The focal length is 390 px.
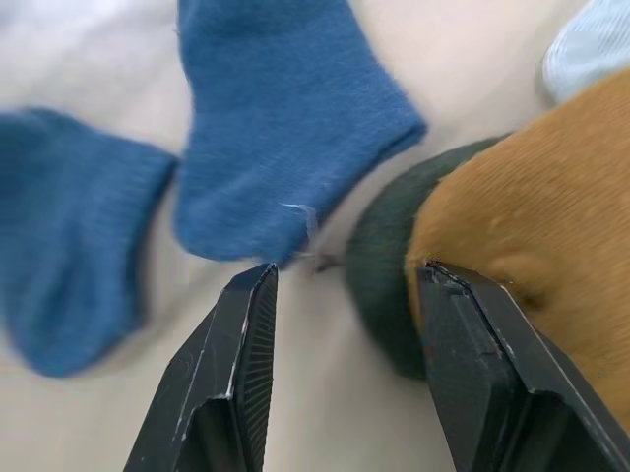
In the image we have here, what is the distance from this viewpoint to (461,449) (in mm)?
67

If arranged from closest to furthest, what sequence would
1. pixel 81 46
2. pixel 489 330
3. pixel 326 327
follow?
pixel 489 330
pixel 326 327
pixel 81 46

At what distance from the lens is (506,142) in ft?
0.290

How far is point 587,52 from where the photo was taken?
12.4 cm

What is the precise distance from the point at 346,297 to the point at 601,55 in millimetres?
111

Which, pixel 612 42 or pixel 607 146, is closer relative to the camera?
pixel 607 146

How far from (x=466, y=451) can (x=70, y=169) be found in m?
0.181

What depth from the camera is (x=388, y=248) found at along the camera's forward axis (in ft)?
0.350

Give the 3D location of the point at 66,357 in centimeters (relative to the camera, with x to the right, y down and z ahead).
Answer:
(-8.7, 4.4, 13.7)

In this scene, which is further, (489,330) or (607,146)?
(607,146)

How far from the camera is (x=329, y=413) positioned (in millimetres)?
97

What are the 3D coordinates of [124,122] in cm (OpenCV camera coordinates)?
(-8.8, -5.4, 18.4)

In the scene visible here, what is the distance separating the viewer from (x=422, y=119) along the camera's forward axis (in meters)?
0.127

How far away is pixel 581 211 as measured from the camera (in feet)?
0.271

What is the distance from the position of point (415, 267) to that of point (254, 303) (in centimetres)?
4.2

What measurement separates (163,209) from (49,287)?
0.053 meters

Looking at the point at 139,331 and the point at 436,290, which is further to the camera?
the point at 139,331

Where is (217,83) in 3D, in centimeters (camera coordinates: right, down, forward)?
(-3.7, -6.1, 15.5)

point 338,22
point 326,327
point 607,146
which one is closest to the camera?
point 607,146

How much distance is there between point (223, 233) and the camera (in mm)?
131

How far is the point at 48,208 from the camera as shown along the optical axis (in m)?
0.165

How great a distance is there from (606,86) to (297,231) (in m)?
0.086
